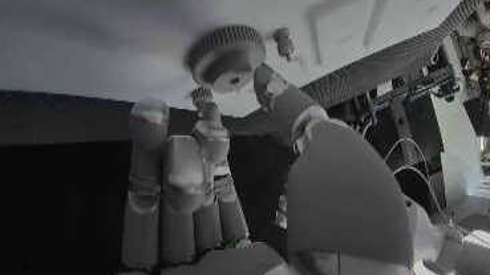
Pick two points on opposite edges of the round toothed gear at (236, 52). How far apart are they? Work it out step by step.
Physical size ≈ 5.4 cm
Edges: (196, 79), (261, 36)
Size in pixels = √((261 − 196)² + (79 − 36)²) = 78 px
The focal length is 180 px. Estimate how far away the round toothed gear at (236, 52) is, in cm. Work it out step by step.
Distance = focal length × physical size / size in pixels = 180 × 5.4 / 78 = 12.5 cm
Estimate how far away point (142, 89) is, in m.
0.14
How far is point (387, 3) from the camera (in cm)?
11.1
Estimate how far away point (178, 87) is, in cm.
15.9
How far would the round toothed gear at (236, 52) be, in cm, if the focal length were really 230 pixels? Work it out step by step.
Distance = focal length × physical size / size in pixels = 230 × 5.4 / 78 = 15.9 cm
